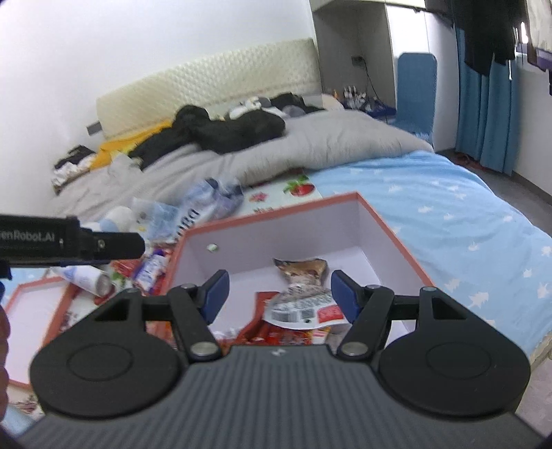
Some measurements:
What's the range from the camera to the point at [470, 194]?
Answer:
521 mm
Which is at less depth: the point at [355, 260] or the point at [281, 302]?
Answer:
the point at [281, 302]
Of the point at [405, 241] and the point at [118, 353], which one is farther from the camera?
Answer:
the point at [405, 241]
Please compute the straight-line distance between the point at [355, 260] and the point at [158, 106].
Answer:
1841 mm
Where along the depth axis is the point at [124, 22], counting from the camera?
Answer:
1306 mm
